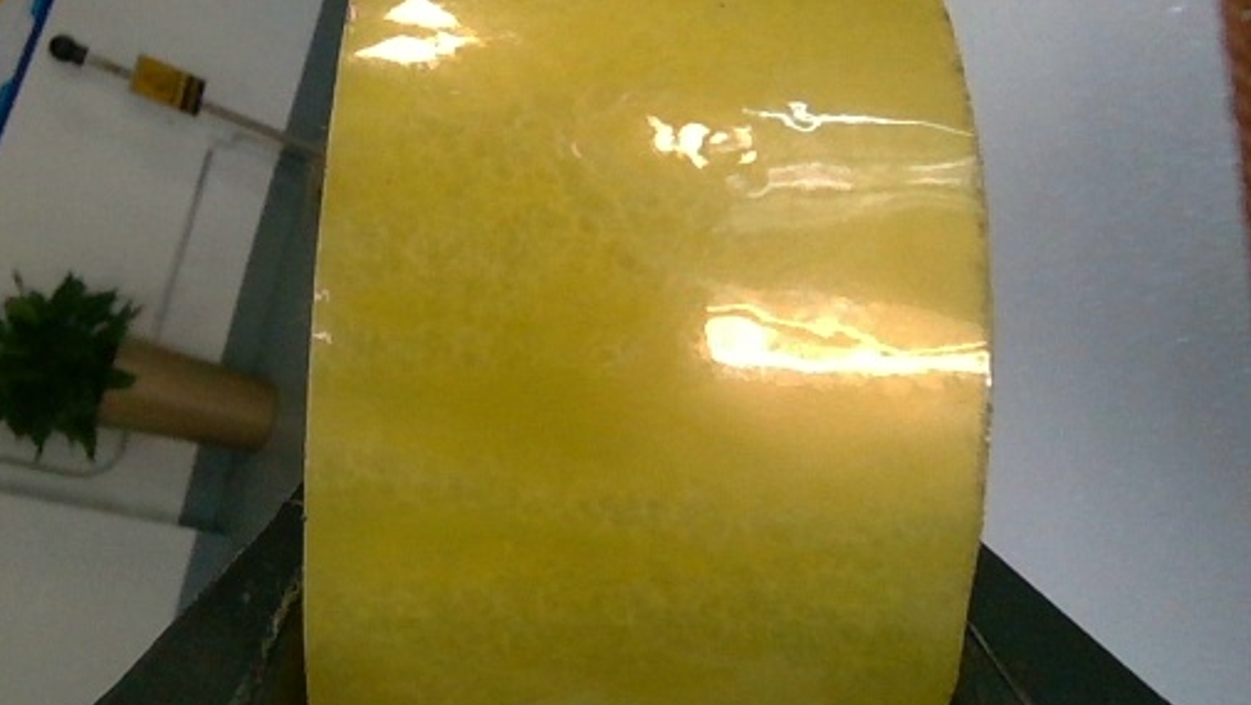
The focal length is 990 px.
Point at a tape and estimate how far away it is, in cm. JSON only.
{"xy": [644, 320], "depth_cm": 6.9}
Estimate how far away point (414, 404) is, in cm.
6.8
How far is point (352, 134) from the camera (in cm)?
7.0
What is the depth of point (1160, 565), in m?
0.311
